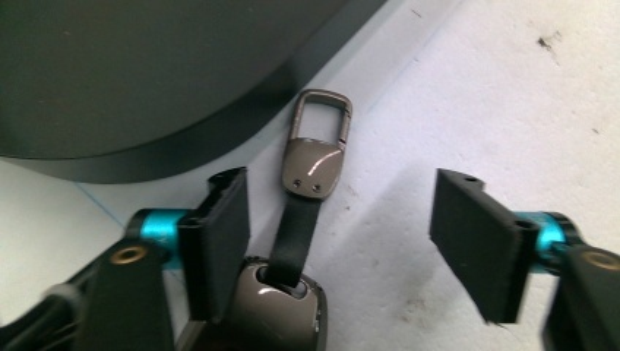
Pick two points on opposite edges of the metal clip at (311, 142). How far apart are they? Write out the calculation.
Real span ≈ 2.1 cm
Opposite edges: (288, 138), (344, 149)
Span in pixels = √((344 - 288)² + (149 - 138)²) = 57 px
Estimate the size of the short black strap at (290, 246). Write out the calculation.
Real span ≈ 2.8 cm
Opposite edges: (280, 283), (305, 199)
Span in pixels = √((305 - 280)² + (283 - 199)²) = 88 px
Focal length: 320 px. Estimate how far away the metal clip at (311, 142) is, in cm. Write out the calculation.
Distance = focal length × real span / span in pixels = 320 × 2.1 / 57 = 11.8 cm
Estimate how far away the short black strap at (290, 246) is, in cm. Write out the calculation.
Distance = focal length × real span / span in pixels = 320 × 2.8 / 88 = 10.2 cm
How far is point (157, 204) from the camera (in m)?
0.112
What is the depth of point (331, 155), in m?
0.112
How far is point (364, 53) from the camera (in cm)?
13.3
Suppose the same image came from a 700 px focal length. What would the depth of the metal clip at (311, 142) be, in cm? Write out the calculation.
Distance = focal length × real span / span in pixels = 700 × 2.1 / 57 = 25.8 cm
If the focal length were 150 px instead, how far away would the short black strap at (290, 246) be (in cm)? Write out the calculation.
Distance = focal length × real span / span in pixels = 150 × 2.8 / 88 = 4.8 cm
